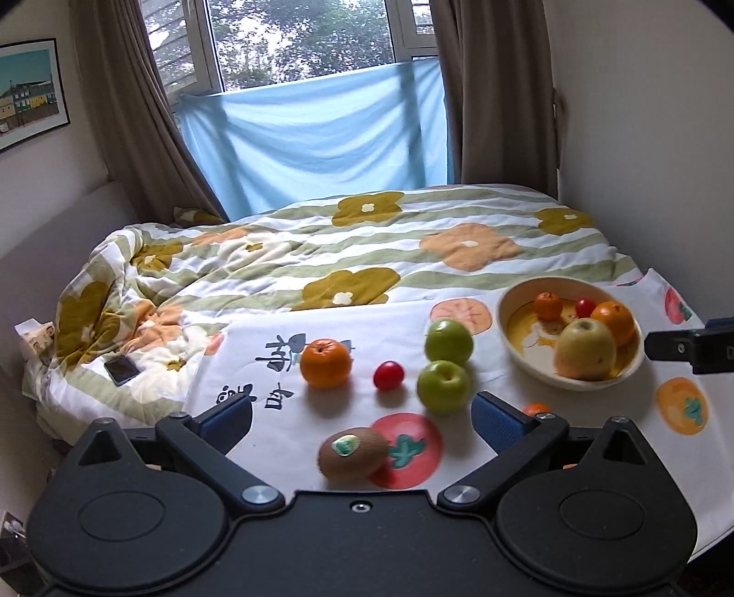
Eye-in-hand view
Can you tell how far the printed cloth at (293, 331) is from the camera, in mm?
Approximately 471 millimeters.
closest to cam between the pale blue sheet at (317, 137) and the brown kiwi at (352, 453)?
The brown kiwi is closest.
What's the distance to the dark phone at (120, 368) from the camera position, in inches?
Close to 29.6 inches.
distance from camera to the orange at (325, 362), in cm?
It's about 36.2 centimeters away.
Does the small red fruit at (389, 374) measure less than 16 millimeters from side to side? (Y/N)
N.
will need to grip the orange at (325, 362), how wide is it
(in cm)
Just about 5.8 centimeters.
